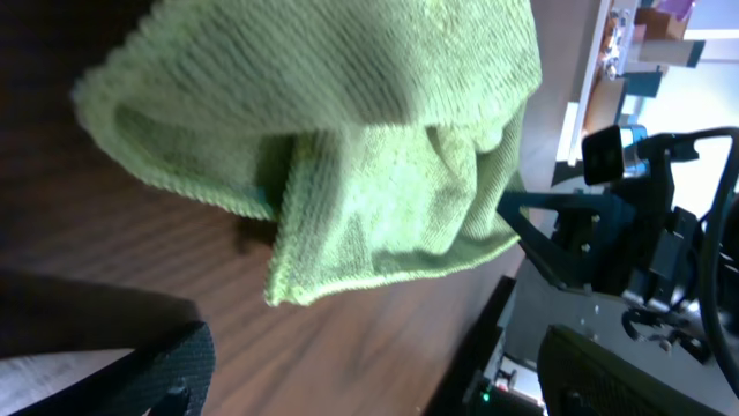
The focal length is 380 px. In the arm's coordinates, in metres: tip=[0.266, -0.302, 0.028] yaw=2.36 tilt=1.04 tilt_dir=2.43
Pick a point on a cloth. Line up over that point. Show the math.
Cloth: pixel (319, 113)
Where the gripper would land: (256, 292)
Offset right in the image ≈ -0.008 m (as if seen from straight overhead; perspective puts the point's pixel right of the landing spot)
Offset up in the image ≈ 0.057 m
Image right, in the arm's axes = (cos(yaw), sin(yaw)) = (cos(2.36), sin(2.36)) = (-0.710, 0.704)
Image up, in the arm's axes = (-sin(yaw), cos(yaw)) = (-0.704, -0.710)
Move = offset right · image right + offset up · image up = -0.008 · (-0.710, 0.704) + 0.057 · (-0.704, -0.710) = (-0.034, -0.046) m
Goal = tip + move = (0.266, -0.302) + (-0.034, -0.046) = (0.232, -0.348) m
Length of the move = √((-0.034)² + (-0.046)²) = 0.057 m
Lined up before the move (within 0.02 m)? 0.057 ≥ 0.02, so no
